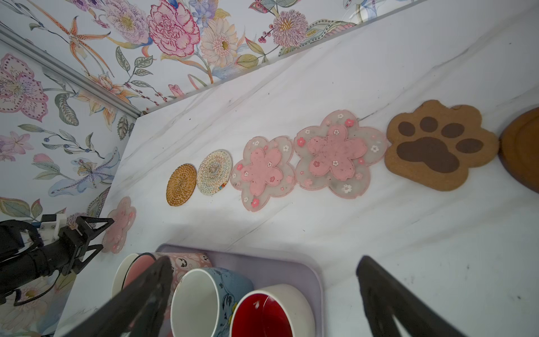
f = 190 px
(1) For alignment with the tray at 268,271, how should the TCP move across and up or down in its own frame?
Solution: Right: 0.5 in; down: 7.9 in
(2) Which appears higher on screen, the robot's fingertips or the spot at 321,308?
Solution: The robot's fingertips
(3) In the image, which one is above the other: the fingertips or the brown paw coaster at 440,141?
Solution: The brown paw coaster at 440,141
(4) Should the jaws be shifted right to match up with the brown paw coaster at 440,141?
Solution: Yep
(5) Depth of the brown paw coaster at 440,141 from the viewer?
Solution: About 10.2 in
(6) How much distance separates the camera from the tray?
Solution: About 12.0 in
